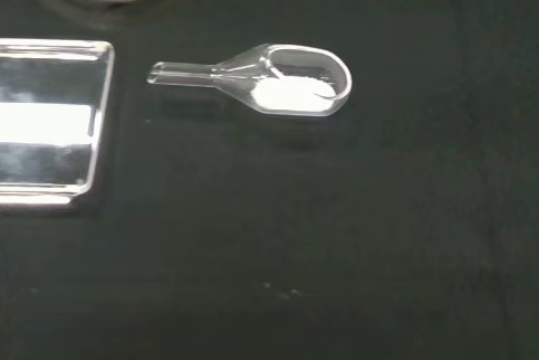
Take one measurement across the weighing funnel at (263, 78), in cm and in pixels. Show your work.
Real span ~ 11.0 cm
Edges: (150, 73), (351, 83)
Apparent span = sqrt((351 - 150)**2 + (83 - 73)**2) = 201 px
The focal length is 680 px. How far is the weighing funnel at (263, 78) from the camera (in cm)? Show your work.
Depth = focal length * real span / apparent span = 680 * 11.0 / 201 = 37.2 cm
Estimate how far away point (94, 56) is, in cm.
37.7
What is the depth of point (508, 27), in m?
0.401
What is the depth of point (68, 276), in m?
0.318
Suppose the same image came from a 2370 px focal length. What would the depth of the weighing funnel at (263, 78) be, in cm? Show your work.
Depth = focal length * real span / apparent span = 2370 * 11.0 / 201 = 129.7 cm
